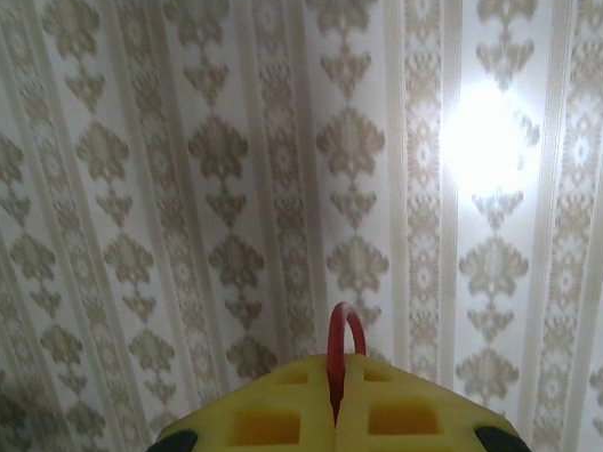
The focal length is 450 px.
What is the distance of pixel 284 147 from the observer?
45.5 cm

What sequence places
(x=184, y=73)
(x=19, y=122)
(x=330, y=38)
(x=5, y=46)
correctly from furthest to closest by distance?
1. (x=19, y=122)
2. (x=5, y=46)
3. (x=184, y=73)
4. (x=330, y=38)

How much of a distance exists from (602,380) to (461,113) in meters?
0.330

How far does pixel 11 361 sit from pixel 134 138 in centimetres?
42.7

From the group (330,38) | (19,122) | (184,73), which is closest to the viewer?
(330,38)

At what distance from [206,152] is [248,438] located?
1.410 ft

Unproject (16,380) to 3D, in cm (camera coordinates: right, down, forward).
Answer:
(-42.6, 23.1, 69.9)

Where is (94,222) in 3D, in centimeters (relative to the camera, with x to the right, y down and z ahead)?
(-24.9, -0.5, 55.2)

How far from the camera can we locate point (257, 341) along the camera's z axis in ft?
1.837

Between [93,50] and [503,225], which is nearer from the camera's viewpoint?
[503,225]

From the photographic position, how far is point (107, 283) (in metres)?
0.583

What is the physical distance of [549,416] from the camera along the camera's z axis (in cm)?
49.7

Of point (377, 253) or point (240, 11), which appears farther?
point (377, 253)

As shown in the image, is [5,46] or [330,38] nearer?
[330,38]

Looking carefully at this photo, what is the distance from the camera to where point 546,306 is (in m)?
0.449

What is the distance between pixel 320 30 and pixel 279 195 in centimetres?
17.1

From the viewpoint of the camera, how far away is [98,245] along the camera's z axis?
564 millimetres

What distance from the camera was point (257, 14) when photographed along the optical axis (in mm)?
412

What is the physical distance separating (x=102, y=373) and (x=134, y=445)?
0.131 meters

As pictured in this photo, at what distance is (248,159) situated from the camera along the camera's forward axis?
1.544 ft

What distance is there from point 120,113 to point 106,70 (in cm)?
4.6

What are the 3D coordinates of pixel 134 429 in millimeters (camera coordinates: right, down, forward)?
(-244, 298, 676)

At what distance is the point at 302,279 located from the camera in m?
0.510
